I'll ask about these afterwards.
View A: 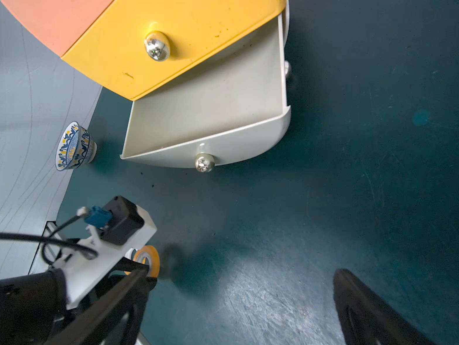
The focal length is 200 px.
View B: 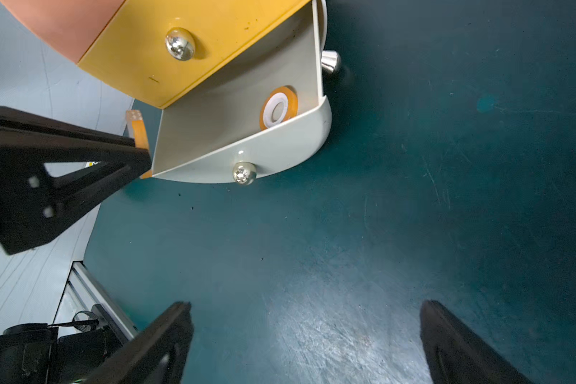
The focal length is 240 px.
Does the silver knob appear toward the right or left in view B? Left
